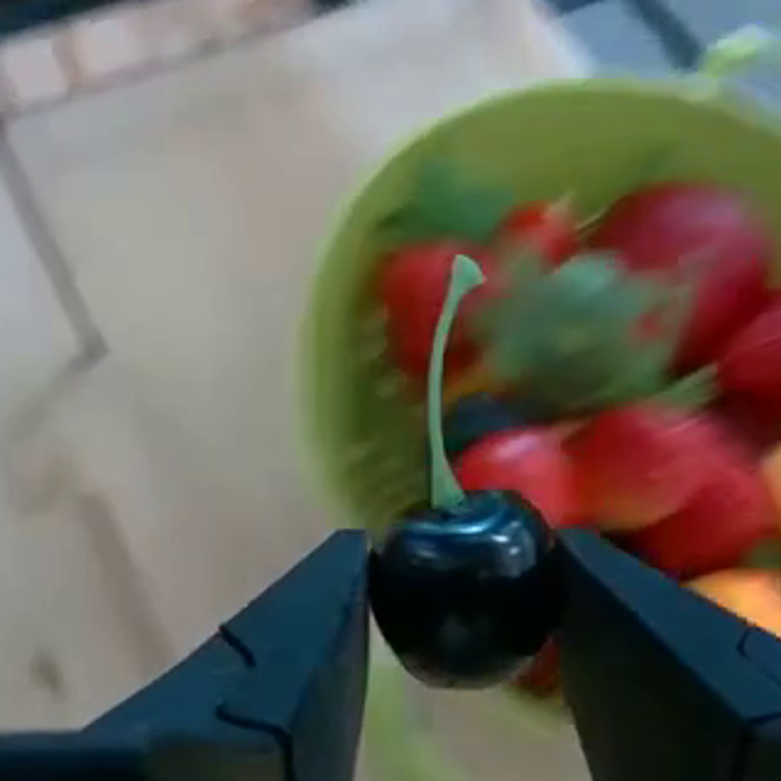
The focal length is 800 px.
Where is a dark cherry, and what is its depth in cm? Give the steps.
Location: (461, 566)
Edge pixels: (443, 506), (496, 685)
Size in pixels = sqrt((496 - 443)^2 + (685 - 506)^2) = 187 px
Physical size: about 2.3 cm
Distance = focal length * physical size / size in pixels = 800 * 2.3 / 187 = 9.8 cm
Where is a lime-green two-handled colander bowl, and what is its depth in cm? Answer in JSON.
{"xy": [564, 138], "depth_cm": 19.3}
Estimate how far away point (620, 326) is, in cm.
15.1
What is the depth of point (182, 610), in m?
0.342
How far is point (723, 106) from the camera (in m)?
0.188
